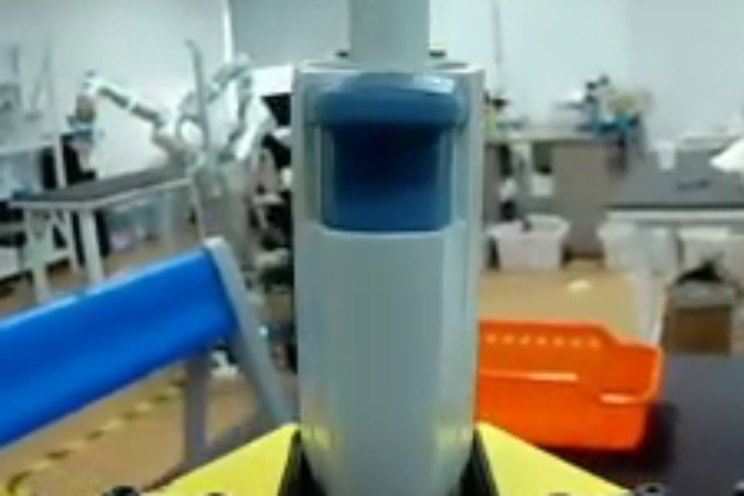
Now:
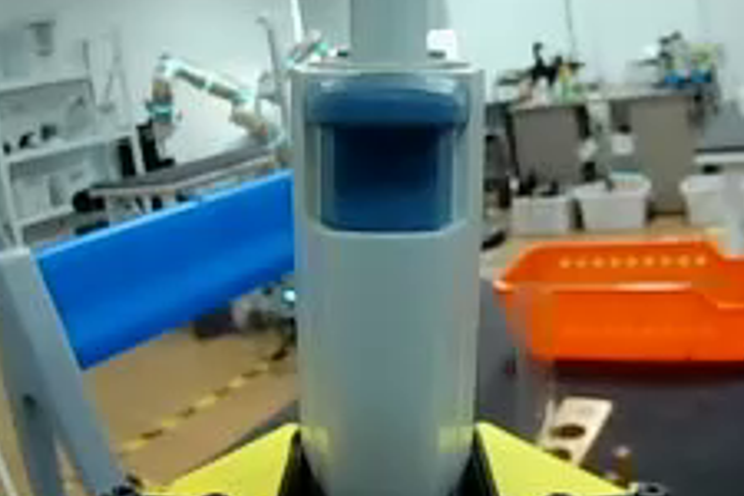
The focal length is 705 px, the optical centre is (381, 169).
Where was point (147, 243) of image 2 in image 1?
[29, 339]
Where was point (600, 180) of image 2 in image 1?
[518, 220]
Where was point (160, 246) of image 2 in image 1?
[42, 342]
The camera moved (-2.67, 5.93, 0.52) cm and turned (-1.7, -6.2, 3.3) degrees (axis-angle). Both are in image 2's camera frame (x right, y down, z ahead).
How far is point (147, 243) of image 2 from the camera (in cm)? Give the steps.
In image 1: (29, 339)
Lens distortion: too large to triangulate
Depth ~ 39.9 cm
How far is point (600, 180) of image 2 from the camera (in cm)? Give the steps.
In image 1: (518, 220)
Lens distortion: small
Corrected for the turn = (518, 220) rotated by (1.7, 6.2, -3.3) degrees = (601, 190)
Parallax in y = 190 - 180 = 10 px
Pixels from centre = 190 - 169 = 21 px
Depth = (focal length * move down - pixels from centre * move ahead) / parallax = (705 * 5.93 - 21 * 0.52) / 10 = (4180.65 - 10.92) / 10 = 4169.73 / 10 = 417.0 cm
